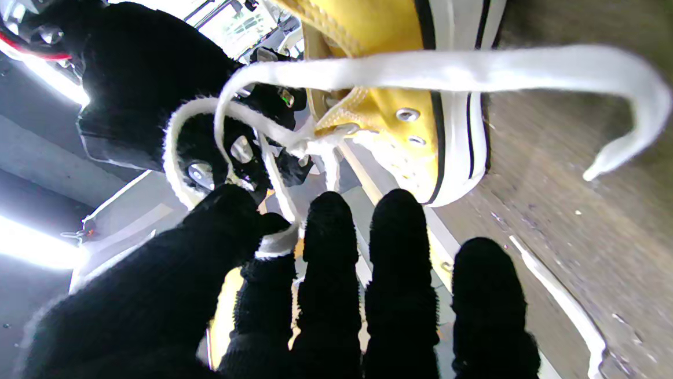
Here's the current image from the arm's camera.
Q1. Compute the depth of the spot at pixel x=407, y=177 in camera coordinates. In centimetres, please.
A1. 20

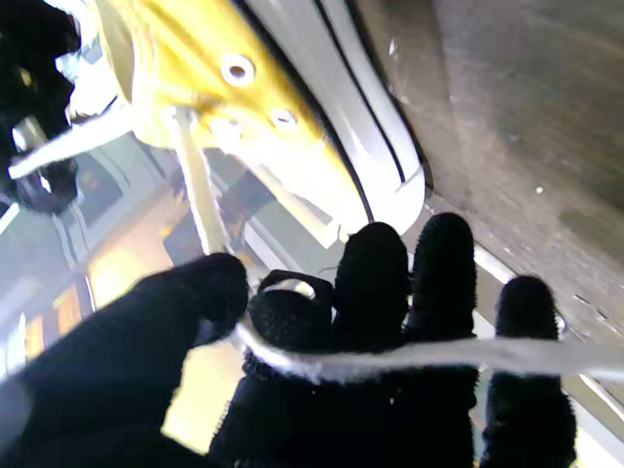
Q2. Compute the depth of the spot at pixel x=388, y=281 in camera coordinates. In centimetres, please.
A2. 8

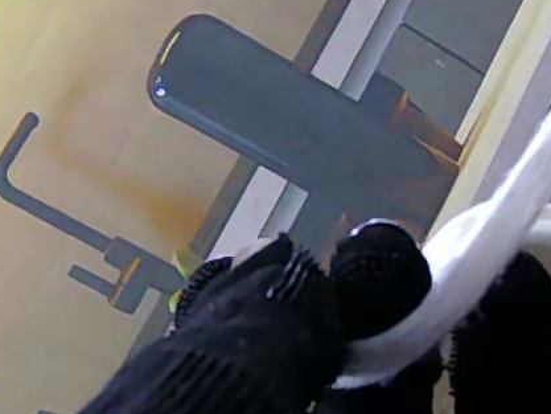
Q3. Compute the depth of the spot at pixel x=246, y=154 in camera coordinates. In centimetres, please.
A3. 57

